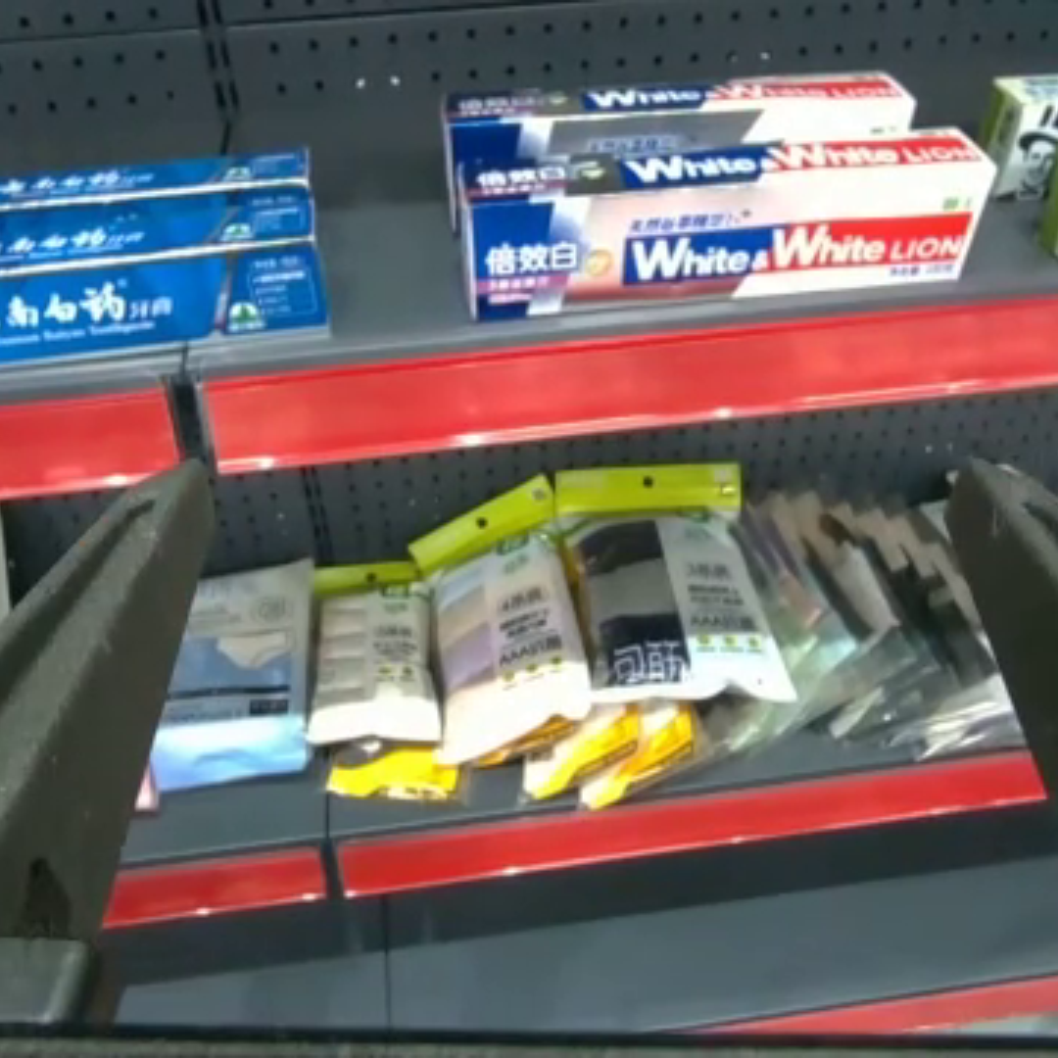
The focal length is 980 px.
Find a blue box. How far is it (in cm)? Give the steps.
Position in the image: (154, 274)
Opposite edges: (88, 206), (102, 353)
Apparent size = sqrt((102 - 88)**2 + (353 - 206)**2) = 148 px
Physical size ~ 6.3 cm
Depth = focal length * physical size / apparent size = 980 * 6.3 / 148 = 41.7 cm
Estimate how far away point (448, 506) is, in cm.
83.6
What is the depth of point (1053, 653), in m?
0.104
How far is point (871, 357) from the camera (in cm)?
42.3
